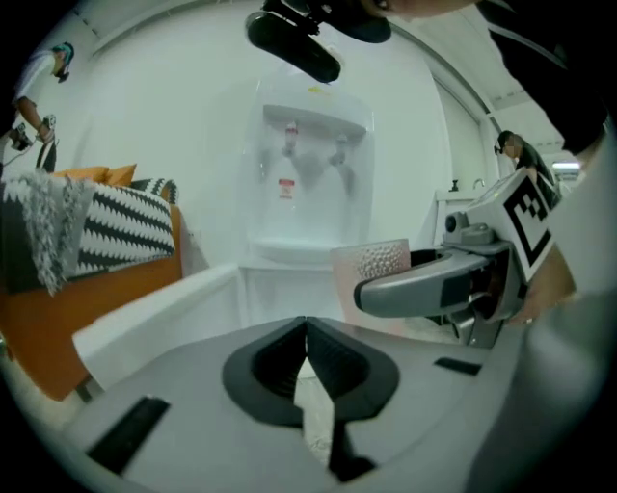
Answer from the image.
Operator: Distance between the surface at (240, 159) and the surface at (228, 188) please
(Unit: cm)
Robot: 29 centimetres
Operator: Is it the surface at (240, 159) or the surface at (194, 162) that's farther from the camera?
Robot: the surface at (194, 162)
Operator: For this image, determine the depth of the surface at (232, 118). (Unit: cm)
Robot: 42 centimetres
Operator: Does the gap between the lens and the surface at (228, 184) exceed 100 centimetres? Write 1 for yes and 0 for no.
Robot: 0
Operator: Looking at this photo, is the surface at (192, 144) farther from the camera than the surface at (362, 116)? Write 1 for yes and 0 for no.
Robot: 1
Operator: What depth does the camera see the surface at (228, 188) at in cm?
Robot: 48 centimetres
